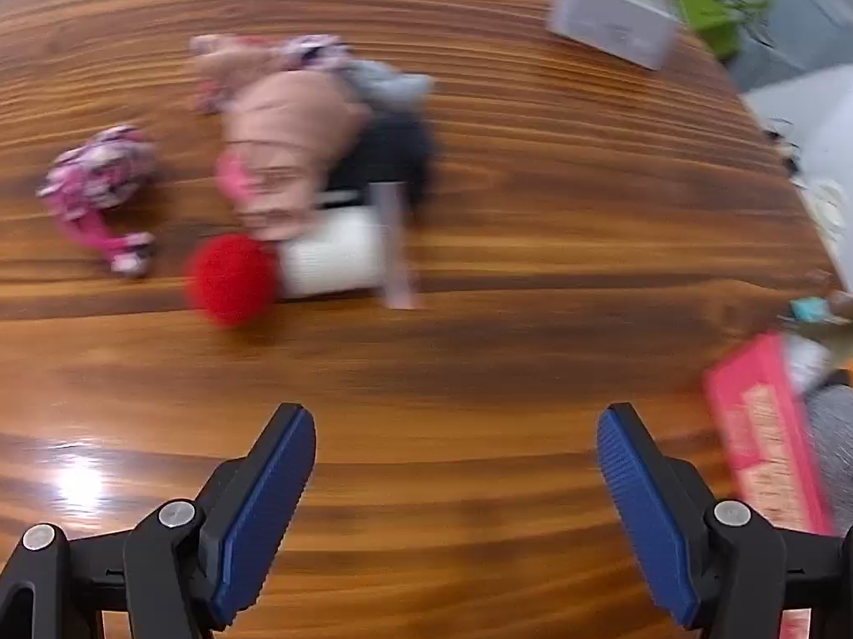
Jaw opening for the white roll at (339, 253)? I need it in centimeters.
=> Approx. 4.7 cm.
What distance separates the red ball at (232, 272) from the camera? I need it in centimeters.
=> Approx. 20.2 cm.
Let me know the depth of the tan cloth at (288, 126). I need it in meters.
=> Approx. 0.207 m.
